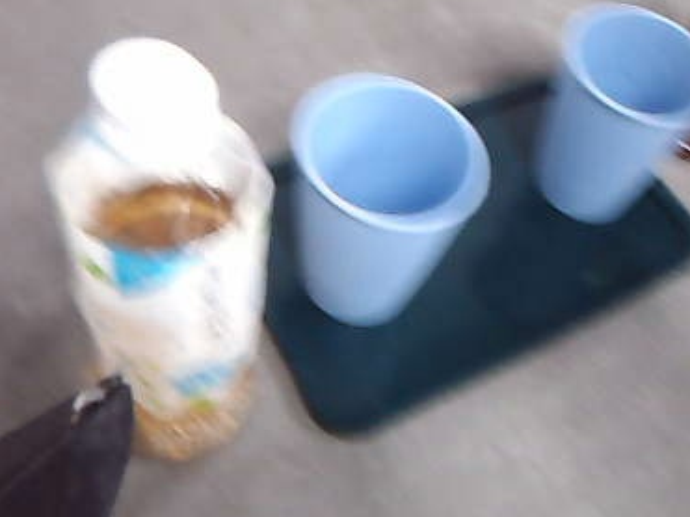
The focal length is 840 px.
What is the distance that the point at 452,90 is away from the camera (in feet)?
1.848

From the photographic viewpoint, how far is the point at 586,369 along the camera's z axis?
0.463 meters

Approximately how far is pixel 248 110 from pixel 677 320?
29.0 cm

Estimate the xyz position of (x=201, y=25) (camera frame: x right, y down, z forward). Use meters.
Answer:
(-0.094, -0.154, 0.559)

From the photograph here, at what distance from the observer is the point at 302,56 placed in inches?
22.01

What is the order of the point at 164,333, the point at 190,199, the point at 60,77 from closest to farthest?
the point at 190,199 → the point at 164,333 → the point at 60,77

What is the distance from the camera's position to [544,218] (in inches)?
20.22

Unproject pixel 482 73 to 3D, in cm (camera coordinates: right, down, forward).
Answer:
(9.6, -12.9, 57.7)

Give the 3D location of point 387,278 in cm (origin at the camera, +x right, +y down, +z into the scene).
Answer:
(2.1, 0.9, 40.7)

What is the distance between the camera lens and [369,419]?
1.408 feet

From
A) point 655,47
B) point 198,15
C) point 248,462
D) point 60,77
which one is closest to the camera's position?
point 248,462

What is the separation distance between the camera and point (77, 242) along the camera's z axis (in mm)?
276

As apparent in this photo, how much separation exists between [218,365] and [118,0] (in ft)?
1.037

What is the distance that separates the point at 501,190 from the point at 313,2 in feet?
0.637

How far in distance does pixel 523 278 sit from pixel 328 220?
0.160m

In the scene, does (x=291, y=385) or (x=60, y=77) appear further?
(x=60, y=77)

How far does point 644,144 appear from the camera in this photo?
1.450 feet

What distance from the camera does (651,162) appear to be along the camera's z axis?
1.529ft

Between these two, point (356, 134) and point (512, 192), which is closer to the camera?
point (356, 134)

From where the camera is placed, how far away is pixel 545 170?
0.510 meters

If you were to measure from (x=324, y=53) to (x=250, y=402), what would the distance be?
0.819 feet
